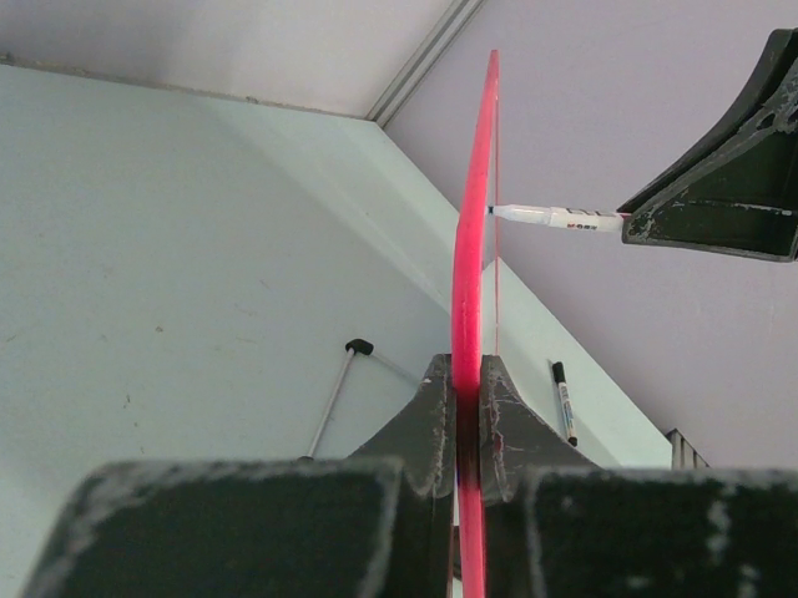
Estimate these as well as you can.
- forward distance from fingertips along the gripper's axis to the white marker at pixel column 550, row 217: 13 cm
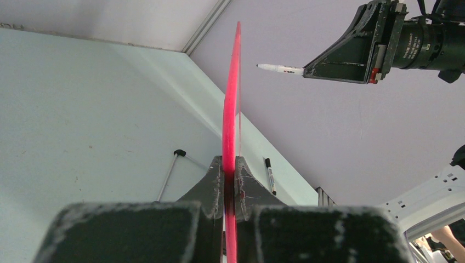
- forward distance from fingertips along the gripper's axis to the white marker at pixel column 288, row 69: 20 cm
